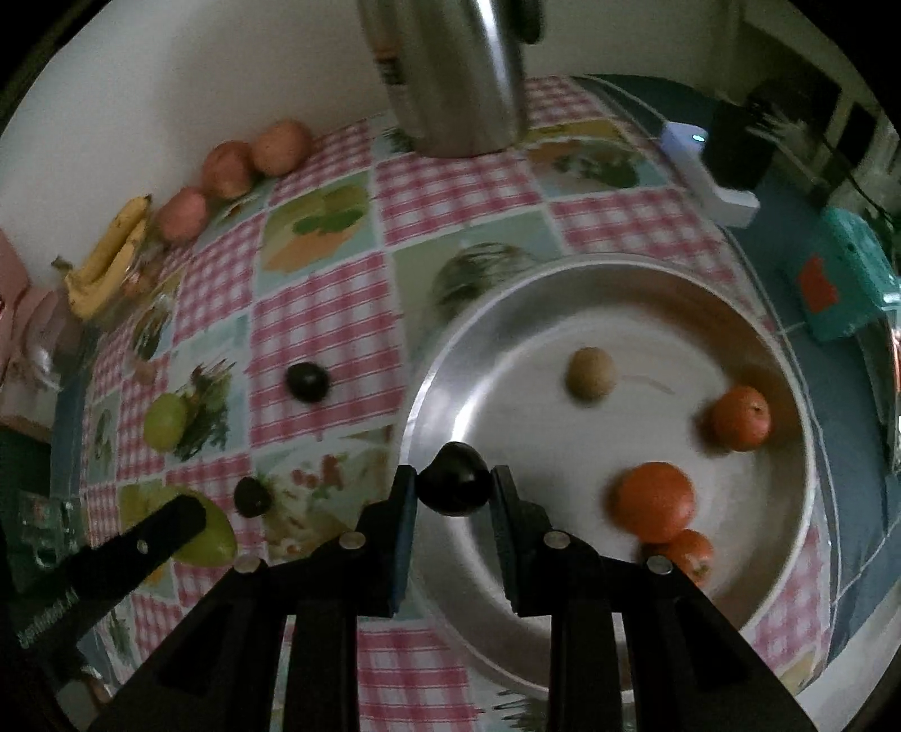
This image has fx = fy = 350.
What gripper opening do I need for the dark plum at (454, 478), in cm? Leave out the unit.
2.4

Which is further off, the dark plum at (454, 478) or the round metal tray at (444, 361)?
round metal tray

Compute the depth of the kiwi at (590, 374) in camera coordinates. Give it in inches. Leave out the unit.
6.4

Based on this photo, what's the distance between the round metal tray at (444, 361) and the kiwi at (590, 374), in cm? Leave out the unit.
7.3

